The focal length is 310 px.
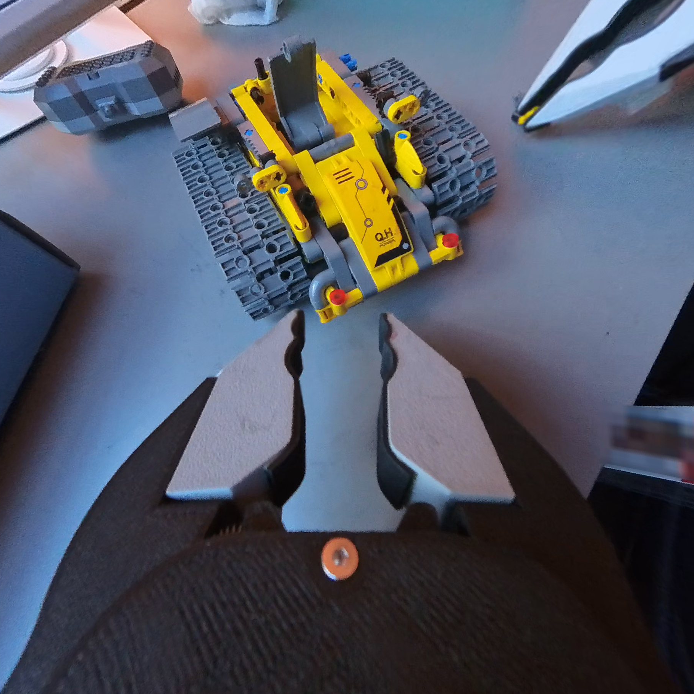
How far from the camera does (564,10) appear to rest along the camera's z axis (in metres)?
0.27

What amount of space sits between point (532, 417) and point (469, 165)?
13.3 centimetres

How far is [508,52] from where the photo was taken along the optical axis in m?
0.26

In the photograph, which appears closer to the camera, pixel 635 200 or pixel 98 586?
pixel 98 586

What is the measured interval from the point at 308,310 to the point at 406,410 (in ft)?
0.39

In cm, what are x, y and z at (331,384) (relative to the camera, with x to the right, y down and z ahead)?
(-0.9, 2.1, 17.0)

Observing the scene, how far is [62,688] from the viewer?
0.04 meters

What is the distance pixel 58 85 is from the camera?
0.725 feet

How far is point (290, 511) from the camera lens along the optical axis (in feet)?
0.49

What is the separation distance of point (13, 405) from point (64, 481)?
6.3 cm

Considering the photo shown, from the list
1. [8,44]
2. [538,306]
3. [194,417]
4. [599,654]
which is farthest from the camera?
[8,44]

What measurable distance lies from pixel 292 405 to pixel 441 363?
1.94 inches

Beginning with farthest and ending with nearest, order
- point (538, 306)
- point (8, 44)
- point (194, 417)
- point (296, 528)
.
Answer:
point (8, 44), point (538, 306), point (296, 528), point (194, 417)

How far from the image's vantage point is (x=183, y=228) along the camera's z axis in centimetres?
21.9

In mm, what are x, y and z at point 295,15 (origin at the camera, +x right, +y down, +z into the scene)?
(-52, -334, 307)

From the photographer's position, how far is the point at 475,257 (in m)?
0.19

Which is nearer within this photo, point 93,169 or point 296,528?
point 296,528

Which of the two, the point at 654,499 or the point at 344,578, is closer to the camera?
the point at 344,578

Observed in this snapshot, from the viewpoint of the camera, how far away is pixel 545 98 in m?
0.21

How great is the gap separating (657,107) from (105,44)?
49.8cm

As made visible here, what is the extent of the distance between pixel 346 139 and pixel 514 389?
153mm

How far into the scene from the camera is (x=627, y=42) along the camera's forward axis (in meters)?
0.17

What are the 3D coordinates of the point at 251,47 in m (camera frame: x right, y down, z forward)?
(-0.093, -0.290, 0.294)
